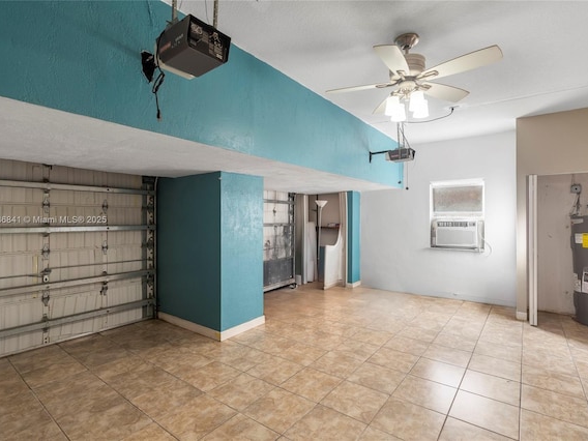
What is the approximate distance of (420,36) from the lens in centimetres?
241

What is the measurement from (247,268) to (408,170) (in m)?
3.86

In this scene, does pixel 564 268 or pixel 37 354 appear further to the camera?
pixel 564 268

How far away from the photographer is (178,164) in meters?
3.27

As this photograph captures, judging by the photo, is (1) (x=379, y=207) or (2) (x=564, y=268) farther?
(1) (x=379, y=207)

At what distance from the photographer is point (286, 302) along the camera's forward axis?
531cm

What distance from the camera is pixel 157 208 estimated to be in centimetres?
455

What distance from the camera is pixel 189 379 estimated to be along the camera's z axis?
279 centimetres

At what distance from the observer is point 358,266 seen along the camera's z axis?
661 centimetres

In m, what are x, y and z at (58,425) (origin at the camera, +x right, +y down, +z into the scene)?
(-1.67, 1.46, 2.21)

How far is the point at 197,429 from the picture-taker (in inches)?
84.1

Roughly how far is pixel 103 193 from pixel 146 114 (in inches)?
99.2

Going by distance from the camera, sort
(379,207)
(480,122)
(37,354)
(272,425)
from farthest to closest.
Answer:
(379,207), (480,122), (37,354), (272,425)

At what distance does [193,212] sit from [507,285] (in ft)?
16.7

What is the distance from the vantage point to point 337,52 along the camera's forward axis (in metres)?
2.67

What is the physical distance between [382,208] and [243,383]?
4.60 m

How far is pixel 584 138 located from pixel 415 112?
118 inches

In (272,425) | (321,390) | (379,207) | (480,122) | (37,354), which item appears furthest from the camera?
(379,207)

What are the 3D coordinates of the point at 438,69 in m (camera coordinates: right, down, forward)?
(1.08, -1.12, 2.21)

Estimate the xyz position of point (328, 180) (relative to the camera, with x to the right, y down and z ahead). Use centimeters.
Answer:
(54, -62, 469)

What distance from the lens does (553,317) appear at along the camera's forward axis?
14.3 feet

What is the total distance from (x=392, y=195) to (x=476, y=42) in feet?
12.6

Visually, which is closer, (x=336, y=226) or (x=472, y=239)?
(x=472, y=239)
